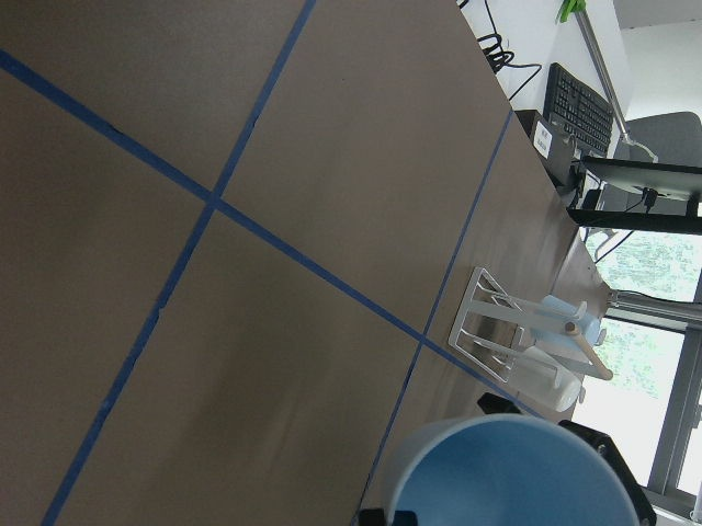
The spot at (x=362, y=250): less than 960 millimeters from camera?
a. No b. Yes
b. Yes
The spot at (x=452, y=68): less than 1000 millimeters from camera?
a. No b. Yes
b. Yes
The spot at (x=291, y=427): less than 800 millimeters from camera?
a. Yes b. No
a. Yes
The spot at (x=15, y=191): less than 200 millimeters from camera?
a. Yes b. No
b. No
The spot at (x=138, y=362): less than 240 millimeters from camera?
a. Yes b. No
b. No
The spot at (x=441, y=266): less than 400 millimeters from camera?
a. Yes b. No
b. No
